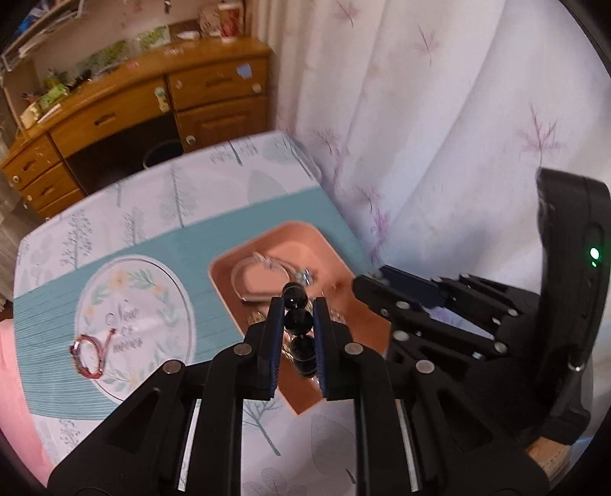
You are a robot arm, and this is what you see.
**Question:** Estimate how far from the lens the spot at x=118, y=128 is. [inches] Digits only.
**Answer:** 22.2

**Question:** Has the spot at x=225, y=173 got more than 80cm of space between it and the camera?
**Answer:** no

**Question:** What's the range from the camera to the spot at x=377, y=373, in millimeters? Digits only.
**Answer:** 63

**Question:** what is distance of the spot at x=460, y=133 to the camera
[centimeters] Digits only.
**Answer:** 21.1

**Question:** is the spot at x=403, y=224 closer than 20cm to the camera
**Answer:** no

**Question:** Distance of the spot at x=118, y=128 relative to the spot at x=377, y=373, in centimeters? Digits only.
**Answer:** 93.0

